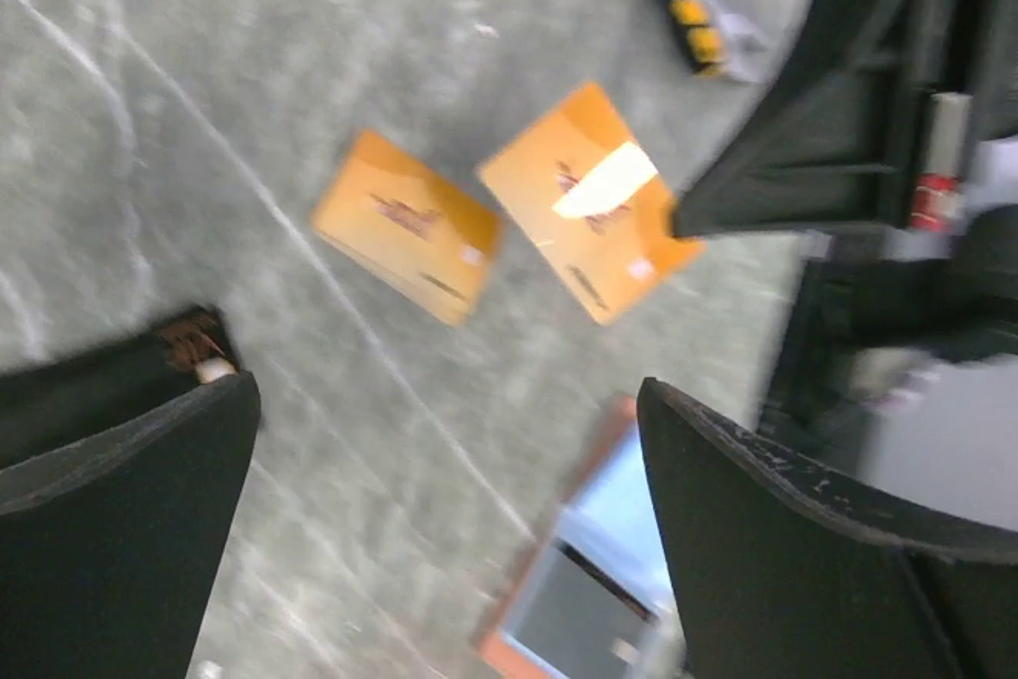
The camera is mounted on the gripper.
Give me the depth of the orange-gold card seen at (413, 228).
[a] 7.5 in
[b] 12.4 in
Answer:
b
how long is the orange-gold card seen at (413, 228)
[a] 6.4 in
[b] 1.8 in
[c] 3.4 in
[d] 12.0 in
Answer:
c
Please check if the orange-gold card seen at (413, 228)'s width goes beyond 3.7 in.
[a] No
[b] Yes
Answer:
a
